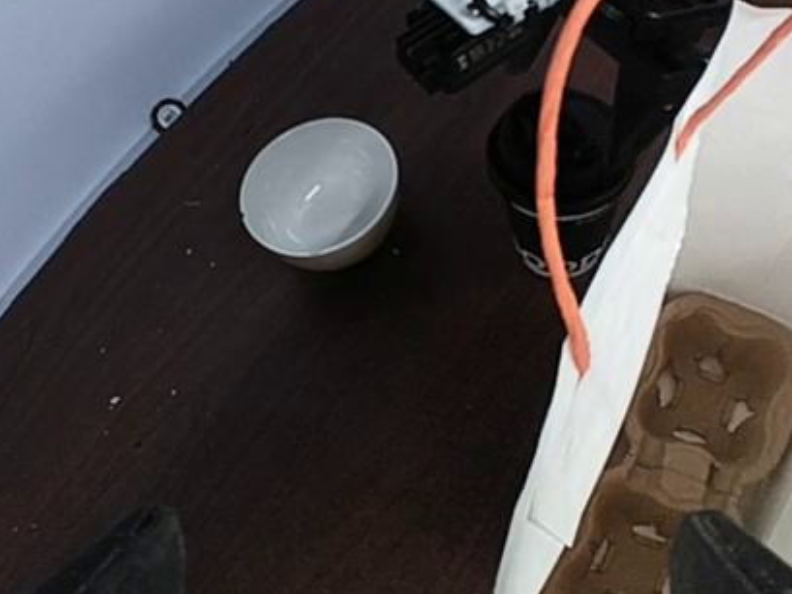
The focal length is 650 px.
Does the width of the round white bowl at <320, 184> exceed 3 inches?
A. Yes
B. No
A
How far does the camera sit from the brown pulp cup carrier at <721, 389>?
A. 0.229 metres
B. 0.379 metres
B
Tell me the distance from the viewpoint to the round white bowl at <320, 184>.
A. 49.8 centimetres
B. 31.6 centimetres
A
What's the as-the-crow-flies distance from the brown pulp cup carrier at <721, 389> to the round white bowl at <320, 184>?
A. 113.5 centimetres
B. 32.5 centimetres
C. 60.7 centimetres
B
